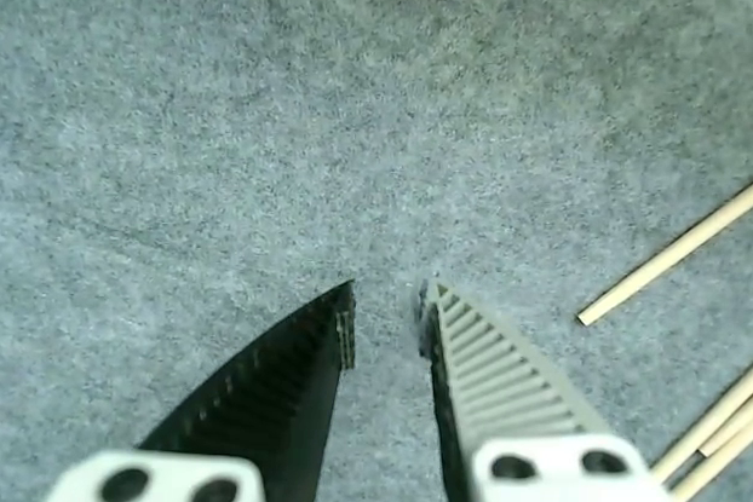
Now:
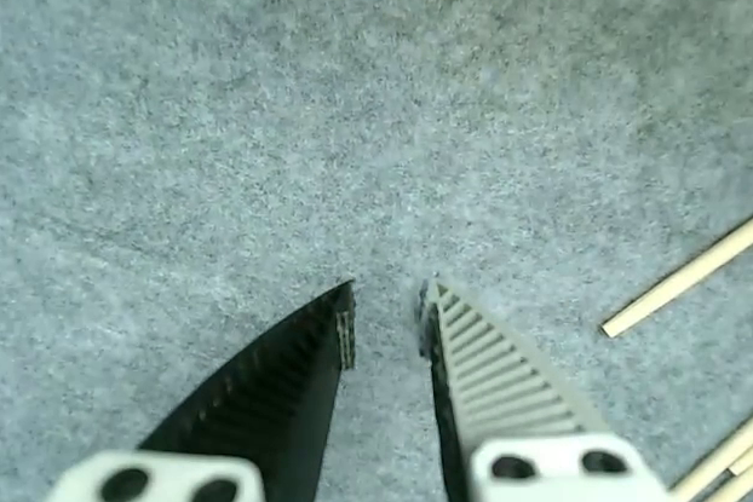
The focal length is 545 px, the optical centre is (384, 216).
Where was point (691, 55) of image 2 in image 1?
[647, 73]
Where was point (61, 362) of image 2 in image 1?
[84, 352]
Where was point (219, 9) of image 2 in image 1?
[238, 34]
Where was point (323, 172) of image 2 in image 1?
[327, 176]
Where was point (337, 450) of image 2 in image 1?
[337, 436]
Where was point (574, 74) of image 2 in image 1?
[546, 90]
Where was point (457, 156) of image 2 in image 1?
[445, 162]
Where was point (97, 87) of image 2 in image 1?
[128, 101]
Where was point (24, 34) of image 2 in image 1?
[66, 54]
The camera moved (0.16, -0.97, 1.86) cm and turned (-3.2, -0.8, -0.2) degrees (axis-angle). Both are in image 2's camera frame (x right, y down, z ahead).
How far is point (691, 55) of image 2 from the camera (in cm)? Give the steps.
Same point in image 1: (647, 73)
Lens distortion: small
With the camera's turn undone = (647, 73) rotated by (3.2, 0.8, 0.2) degrees = (661, 40)
Shift in x = 661 - 691 = -30 px
Pixels from centre = 661 - 384 = 277 px
Depth = (focal length × move right - pixels from centre × move ahead) / shift = (545 × 0.16 - 277 × 1.86) / (-30) = (87.2 - 515.22) / (-30) = -428.02 / (-30) = 14.3 cm
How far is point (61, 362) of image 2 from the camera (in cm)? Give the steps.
Same point in image 1: (84, 352)
Lens distortion: small
With the camera's turn undone = (84, 352) rotated by (3.2, 0.8, 0.2) degrees = (97, 318)
Shift in y = 318 - 362 = -44 px
Pixels from centre = 318 - 216 = 102 px
Depth = (focal length × move down - pixels from centre × move ahead) / shift = (545 × (-0.97) - 102 × 1.86) / (-44) = (-528.65 - 189.72) / (-44) = -718.37 / (-44) = 16.3 cm
